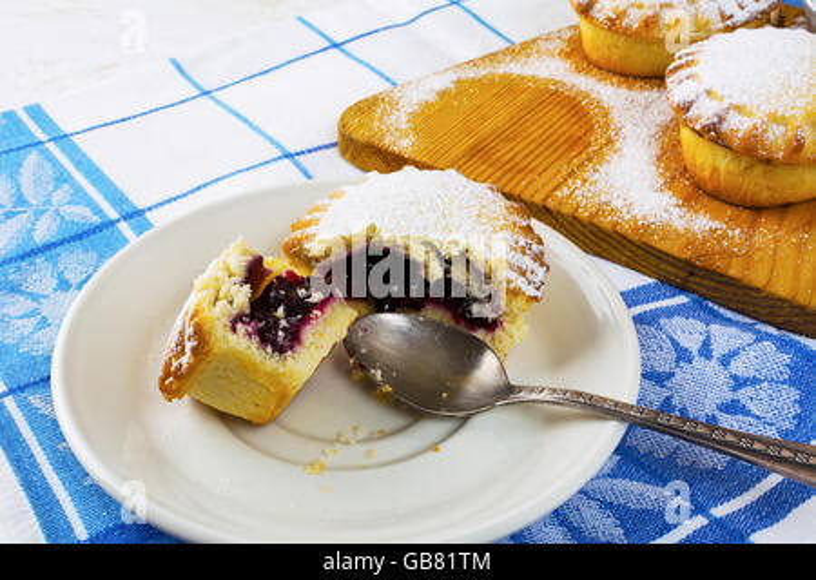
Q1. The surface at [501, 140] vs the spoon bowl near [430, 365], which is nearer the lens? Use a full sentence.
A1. Of the surface at [501, 140] and the spoon bowl near [430, 365], the shallower in depth is the spoon bowl near [430, 365].

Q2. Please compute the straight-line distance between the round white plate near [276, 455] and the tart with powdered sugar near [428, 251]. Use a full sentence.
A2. The segment joining the round white plate near [276, 455] and the tart with powdered sugar near [428, 251] has a length of 7.5 cm.

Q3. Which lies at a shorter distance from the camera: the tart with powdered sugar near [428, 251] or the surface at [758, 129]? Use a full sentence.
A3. In this photo, of the tart with powdered sugar near [428, 251] and the surface at [758, 129], the one closer to the camera is the tart with powdered sugar near [428, 251].

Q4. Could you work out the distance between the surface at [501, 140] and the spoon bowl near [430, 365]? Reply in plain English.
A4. Straight-line distance, the surface at [501, 140] to the spoon bowl near [430, 365]: 14.9 cm.

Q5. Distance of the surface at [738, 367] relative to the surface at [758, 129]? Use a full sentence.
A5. The Euclidean distance from the surface at [758, 129] to the surface at [738, 367] measures 9.6 cm.

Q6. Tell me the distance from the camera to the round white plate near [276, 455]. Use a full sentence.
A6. The photo places the round white plate near [276, 455] at a depth of 33.8 cm.

